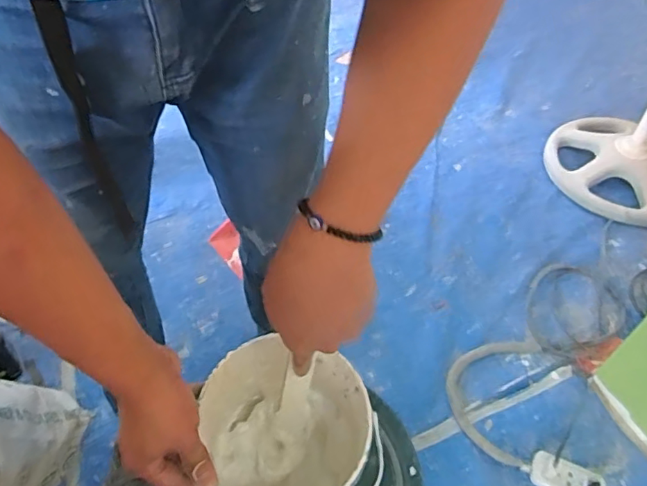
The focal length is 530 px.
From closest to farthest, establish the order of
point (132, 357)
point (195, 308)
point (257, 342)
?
1. point (132, 357)
2. point (257, 342)
3. point (195, 308)

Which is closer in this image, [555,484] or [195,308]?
[555,484]

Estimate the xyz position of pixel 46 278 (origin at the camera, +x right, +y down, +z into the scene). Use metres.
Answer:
(-0.181, 0.022, 0.345)

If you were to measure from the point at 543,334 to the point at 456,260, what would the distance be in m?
0.267

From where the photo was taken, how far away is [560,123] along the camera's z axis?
1.608m

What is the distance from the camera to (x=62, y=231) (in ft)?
1.173

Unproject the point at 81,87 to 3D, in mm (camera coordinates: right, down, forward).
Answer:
(-222, -143, 473)

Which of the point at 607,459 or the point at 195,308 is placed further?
the point at 195,308

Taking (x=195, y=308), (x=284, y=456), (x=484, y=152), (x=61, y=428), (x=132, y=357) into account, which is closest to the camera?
(x=132, y=357)

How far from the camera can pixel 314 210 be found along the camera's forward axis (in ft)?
1.154

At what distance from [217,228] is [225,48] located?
868 mm

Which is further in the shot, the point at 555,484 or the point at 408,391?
the point at 408,391

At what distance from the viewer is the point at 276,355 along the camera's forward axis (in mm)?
588

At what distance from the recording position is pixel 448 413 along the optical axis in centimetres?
104.8

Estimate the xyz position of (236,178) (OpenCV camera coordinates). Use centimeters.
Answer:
(-9.9, -7.3, 59.3)

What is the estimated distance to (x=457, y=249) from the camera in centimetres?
134.5

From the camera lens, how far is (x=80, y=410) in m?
1.002

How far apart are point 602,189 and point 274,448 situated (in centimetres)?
120.3

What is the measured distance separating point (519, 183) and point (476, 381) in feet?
2.063

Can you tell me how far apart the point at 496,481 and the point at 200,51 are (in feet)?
2.895

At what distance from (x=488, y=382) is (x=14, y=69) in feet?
3.244

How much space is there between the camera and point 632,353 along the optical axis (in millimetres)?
993

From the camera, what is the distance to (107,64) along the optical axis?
18.25 inches
